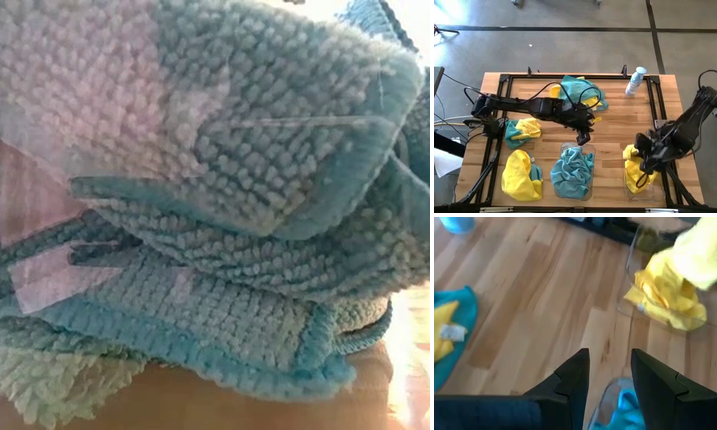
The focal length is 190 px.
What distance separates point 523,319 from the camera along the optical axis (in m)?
0.366

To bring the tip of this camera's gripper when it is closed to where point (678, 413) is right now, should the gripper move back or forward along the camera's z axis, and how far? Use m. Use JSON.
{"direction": "back", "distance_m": 0.053}

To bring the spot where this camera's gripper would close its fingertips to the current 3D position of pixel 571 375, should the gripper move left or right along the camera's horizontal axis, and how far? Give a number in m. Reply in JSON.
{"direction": "left", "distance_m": 0.023}

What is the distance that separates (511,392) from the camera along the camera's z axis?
31.7 cm

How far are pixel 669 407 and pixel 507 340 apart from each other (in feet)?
1.061

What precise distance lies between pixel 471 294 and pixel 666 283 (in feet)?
1.220

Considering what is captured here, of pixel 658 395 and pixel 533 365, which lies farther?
pixel 533 365

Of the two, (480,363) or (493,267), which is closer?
(480,363)

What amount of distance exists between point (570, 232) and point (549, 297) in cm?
18.8

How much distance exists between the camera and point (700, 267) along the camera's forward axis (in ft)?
0.685

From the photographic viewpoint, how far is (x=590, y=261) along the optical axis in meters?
0.440

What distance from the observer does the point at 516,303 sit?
1.234ft

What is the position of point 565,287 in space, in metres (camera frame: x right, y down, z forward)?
(-0.020, -0.076, 0.405)

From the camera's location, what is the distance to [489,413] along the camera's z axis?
37 millimetres

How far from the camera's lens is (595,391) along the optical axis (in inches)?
13.11

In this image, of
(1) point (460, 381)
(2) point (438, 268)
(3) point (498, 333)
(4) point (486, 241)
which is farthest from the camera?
(4) point (486, 241)

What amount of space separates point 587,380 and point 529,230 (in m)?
0.443

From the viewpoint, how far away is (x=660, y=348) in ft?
1.248

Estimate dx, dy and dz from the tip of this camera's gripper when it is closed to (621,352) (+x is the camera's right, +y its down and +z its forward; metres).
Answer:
(0.068, 0.036, 0.259)

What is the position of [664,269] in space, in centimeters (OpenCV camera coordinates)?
(18.5, -11.1, 38.0)

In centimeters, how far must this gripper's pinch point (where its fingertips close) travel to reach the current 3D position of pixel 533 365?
25.3

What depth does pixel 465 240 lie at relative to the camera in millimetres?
413

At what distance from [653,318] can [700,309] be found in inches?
3.88

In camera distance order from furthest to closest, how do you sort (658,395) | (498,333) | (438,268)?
(438,268), (498,333), (658,395)

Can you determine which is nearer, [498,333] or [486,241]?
[498,333]

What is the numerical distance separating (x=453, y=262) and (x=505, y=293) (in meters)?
0.116

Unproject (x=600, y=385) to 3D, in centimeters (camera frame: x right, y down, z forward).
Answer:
(4.5, 11.0, 33.8)
